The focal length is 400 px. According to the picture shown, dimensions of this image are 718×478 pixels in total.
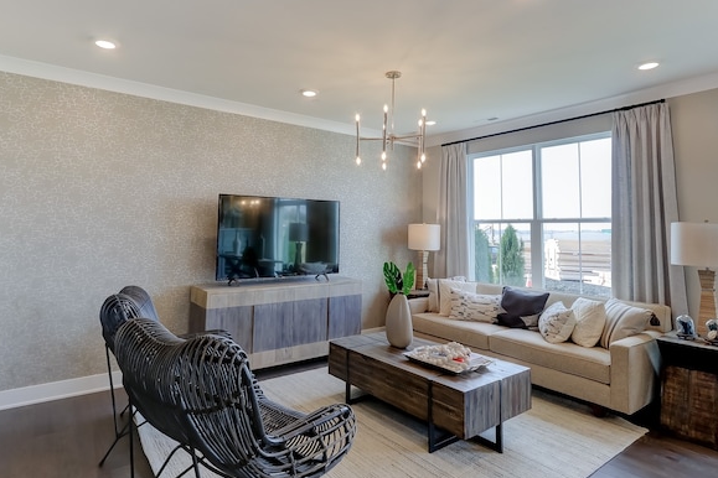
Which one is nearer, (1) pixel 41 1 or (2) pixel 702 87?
(1) pixel 41 1

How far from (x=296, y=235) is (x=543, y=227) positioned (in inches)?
113

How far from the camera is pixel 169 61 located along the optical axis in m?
3.11

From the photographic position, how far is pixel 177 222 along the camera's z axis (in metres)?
3.87

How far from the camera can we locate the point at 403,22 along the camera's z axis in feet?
8.33

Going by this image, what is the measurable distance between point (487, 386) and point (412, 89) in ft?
8.73

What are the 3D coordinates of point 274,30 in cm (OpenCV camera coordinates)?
(-57, -140, 263)

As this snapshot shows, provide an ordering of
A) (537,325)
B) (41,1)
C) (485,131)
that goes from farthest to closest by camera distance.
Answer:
1. (485,131)
2. (537,325)
3. (41,1)

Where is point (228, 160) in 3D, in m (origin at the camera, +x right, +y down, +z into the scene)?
(-1.39, -0.84, 4.18)

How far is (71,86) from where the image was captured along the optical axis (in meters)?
3.32

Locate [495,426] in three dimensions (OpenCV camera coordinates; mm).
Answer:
(890, 1229, 2663)

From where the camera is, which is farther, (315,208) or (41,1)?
(315,208)

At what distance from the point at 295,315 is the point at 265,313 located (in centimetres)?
34

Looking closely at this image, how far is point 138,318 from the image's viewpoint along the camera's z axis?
171cm

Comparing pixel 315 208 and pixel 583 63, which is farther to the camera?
pixel 315 208

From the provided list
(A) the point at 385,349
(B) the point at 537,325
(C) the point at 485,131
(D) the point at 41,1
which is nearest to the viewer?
(D) the point at 41,1

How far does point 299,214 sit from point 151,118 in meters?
1.73

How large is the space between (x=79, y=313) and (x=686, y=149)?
18.1 feet

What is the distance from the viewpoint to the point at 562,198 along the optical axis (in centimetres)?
458

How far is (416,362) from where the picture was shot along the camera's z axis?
2.91 metres

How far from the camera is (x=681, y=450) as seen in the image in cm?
276

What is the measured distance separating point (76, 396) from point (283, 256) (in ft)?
7.20

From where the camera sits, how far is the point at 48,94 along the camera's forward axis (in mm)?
3223
